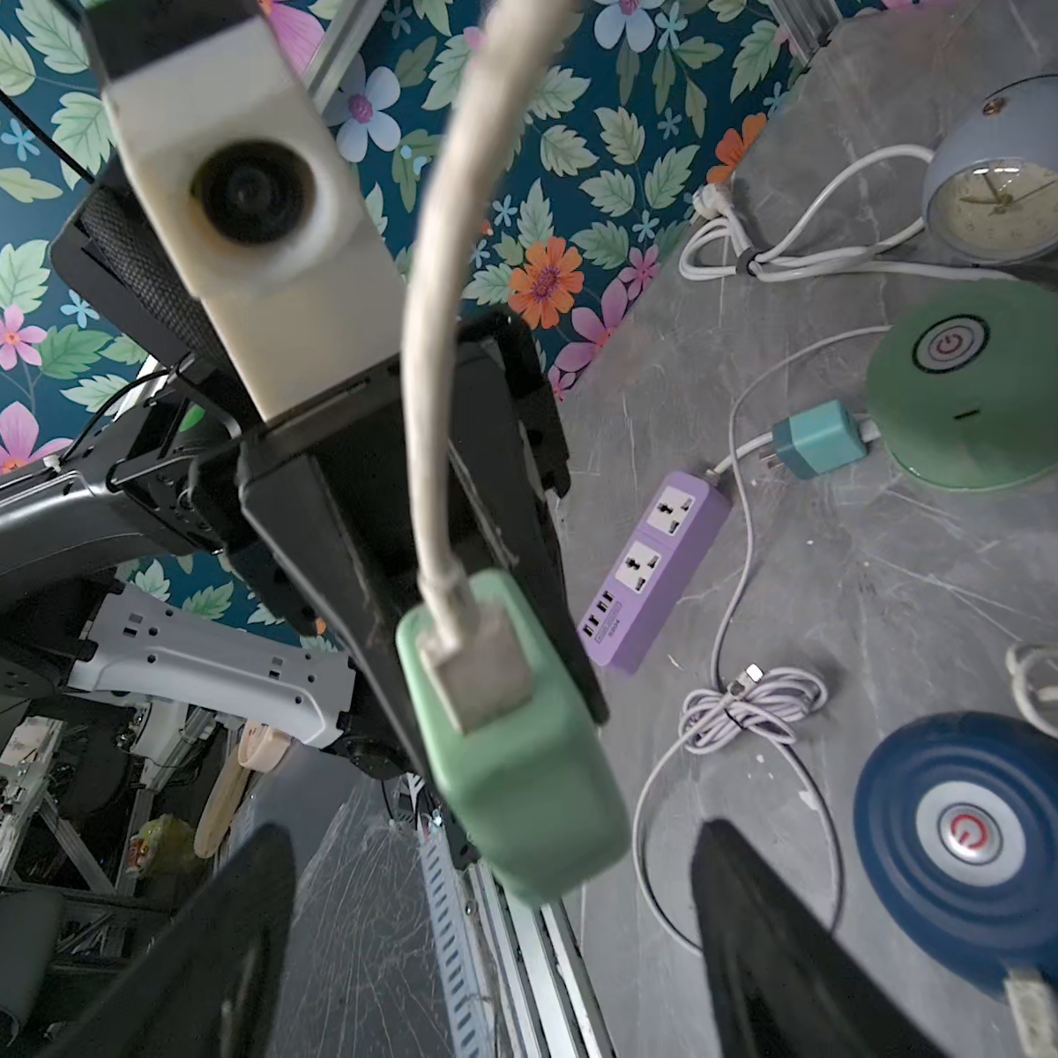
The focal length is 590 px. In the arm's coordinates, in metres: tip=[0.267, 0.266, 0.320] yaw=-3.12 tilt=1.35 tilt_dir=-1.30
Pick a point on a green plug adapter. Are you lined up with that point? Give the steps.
Green plug adapter: pixel (527, 784)
Going straight down, the gripper lands at: (1029, 1036)
Offset right in the image ~ 0.017 m (measured in the arm's xy plane; from this camera angle, the point appears left of the landing spot)
Offset up in the image ~ 0.004 m
Image right, in the arm's axes = (cos(yaw), sin(yaw)) = (cos(-3.12), sin(-3.12)) = (-1.000, -0.022)
Image up, in the arm's axes = (-sin(yaw), cos(yaw)) = (0.022, -1.000)
Move = offset right * image right + offset up * image up = 0.017 * (-1.000, -0.022) + 0.004 * (0.022, -1.000) = (-0.017, -0.004) m
New position = tip + move = (0.267, 0.266) + (-0.017, -0.004) = (0.250, 0.262) m
Length of the move = sqrt((-0.017)**2 + (-0.004)**2) = 0.017 m
Lined up (within 0.02 m)? 0.017 < 0.02, so yes
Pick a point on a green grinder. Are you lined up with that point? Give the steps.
Green grinder: pixel (991, 383)
Going straight down, the gripper lands at: (1029, 1036)
Offset right in the image ~ 0.119 m (measured in the arm's xy plane; from this camera angle, the point appears left of the landing spot)
Offset up in the image ~ 0.188 m
Image right, in the arm's axes = (cos(yaw), sin(yaw)) = (cos(-3.12), sin(-3.12)) = (-1.000, -0.022)
Image up, in the arm's axes = (-sin(yaw), cos(yaw)) = (0.022, -1.000)
Move = offset right * image right + offset up * image up = 0.119 * (-1.000, -0.022) + 0.188 * (0.022, -1.000) = (-0.115, -0.191) m
New position = tip + move = (0.267, 0.266) + (-0.115, -0.191) = (0.152, 0.075) m
Length of the move = sqrt((-0.115)**2 + (-0.191)**2) = 0.223 m
Lined up (within 0.02 m)? 0.223 >= 0.02, so no
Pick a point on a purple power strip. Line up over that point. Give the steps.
Purple power strip: pixel (686, 516)
Going straight down, the gripper lands at: (1029, 1036)
Offset right in the image ~ -0.057 m
Offset up in the image ~ 0.297 m
Image right, in the arm's axes = (cos(yaw), sin(yaw)) = (cos(-3.12), sin(-3.12)) = (-1.000, -0.022)
Image up, in the arm's axes = (-sin(yaw), cos(yaw)) = (0.022, -1.000)
Move = offset right * image right + offset up * image up = -0.057 * (-1.000, -0.022) + 0.297 * (0.022, -1.000) = (0.064, -0.296) m
New position = tip + move = (0.267, 0.266) + (0.064, -0.296) = (0.331, -0.030) m
Length of the move = sqrt(0.064**2 + (-0.296)**2) = 0.303 m
Already lined up (within 0.02 m)? 0.303 >= 0.02, so no
